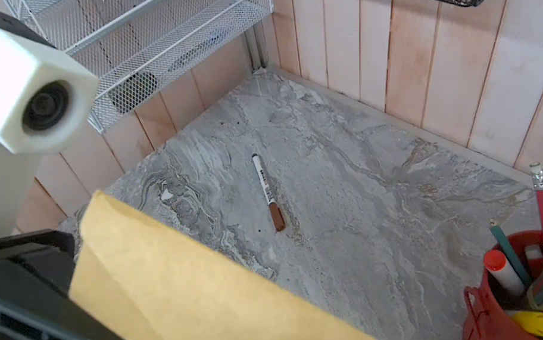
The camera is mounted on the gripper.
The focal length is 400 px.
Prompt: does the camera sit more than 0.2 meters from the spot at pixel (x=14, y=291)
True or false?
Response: False

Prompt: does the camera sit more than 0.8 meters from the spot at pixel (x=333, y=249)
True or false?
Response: False

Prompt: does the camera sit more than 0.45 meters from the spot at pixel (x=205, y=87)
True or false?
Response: True

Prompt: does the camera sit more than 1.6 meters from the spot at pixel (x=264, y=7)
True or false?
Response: False

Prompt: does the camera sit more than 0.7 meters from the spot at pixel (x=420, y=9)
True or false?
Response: False

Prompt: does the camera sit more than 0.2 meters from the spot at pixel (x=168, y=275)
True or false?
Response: False

